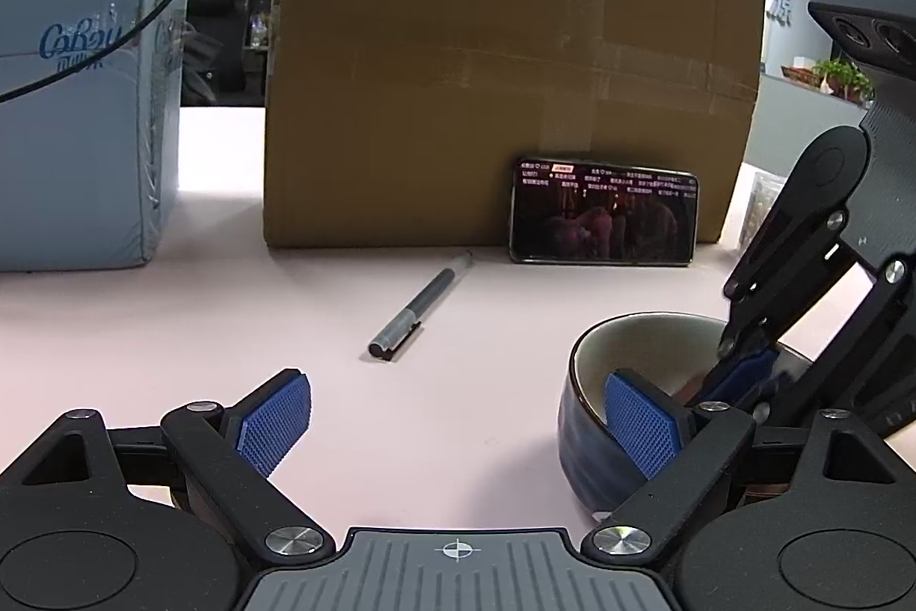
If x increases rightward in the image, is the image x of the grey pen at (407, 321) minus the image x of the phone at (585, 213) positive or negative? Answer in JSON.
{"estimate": "negative"}
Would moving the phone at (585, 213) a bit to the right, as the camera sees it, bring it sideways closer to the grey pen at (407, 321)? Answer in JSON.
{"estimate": "no"}
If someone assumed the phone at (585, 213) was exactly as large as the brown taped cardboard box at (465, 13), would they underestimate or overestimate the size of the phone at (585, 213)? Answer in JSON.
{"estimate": "overestimate"}
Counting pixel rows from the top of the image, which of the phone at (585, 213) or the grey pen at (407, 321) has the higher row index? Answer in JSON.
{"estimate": "the grey pen"}
